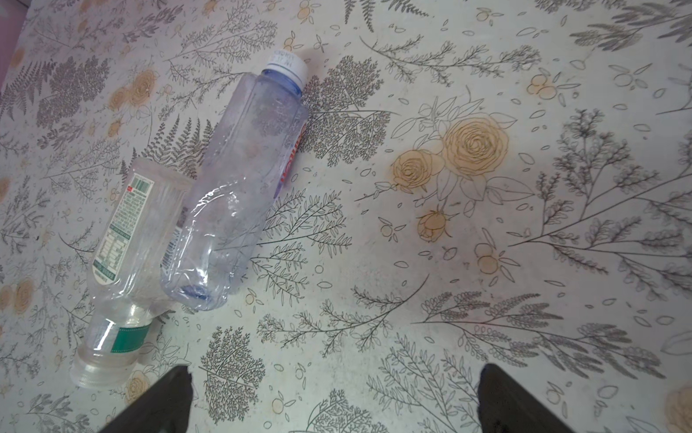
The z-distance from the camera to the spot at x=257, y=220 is 21.0 cm.
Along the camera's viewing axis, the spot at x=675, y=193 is 15.7 cm out.
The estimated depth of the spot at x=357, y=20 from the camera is 25.1 cm.
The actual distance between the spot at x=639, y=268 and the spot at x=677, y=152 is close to 6.1 cm.
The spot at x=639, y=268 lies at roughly 15.6 cm from the camera.
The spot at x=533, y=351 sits 16.2 cm from the camera.
